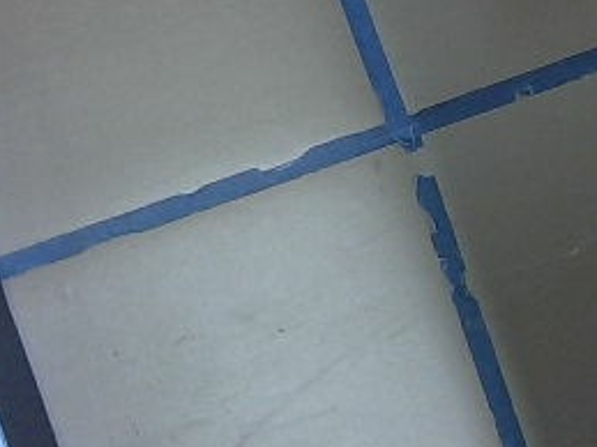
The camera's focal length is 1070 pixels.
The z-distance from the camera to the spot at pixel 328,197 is 0.453 metres.
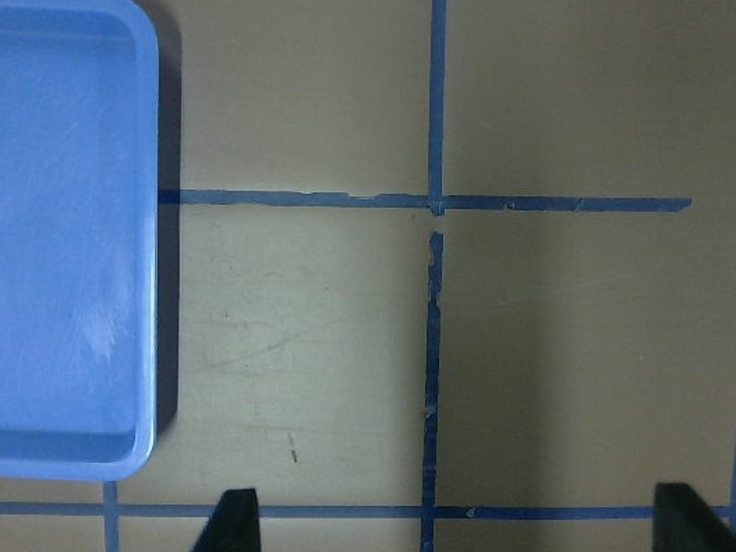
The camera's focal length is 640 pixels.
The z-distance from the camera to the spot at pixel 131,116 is 0.452 metres.
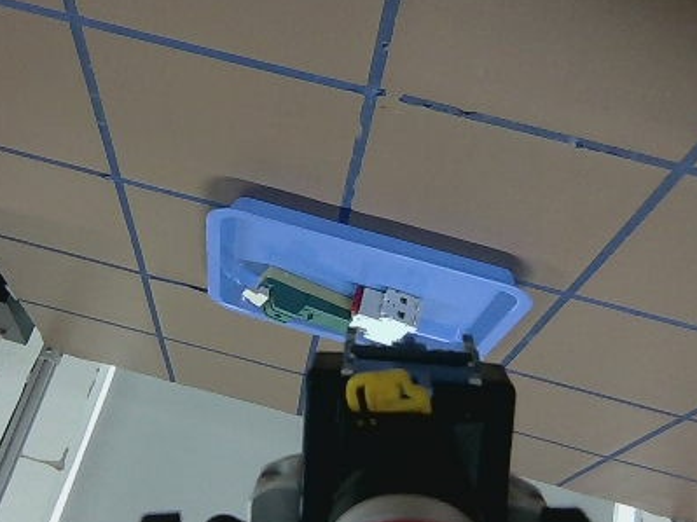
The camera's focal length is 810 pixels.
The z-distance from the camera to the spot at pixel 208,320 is 1.139 metres.
